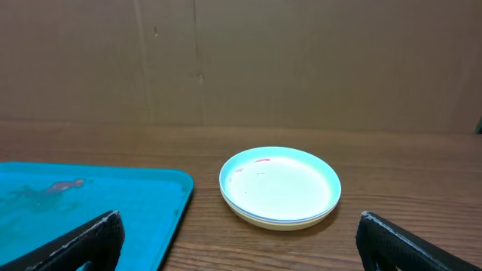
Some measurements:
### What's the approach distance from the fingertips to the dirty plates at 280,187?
Approximately 25.3 cm.

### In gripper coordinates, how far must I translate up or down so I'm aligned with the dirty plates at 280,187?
You'd move 17.0 cm down.

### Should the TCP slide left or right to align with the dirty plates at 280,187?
Going by the photo, right.

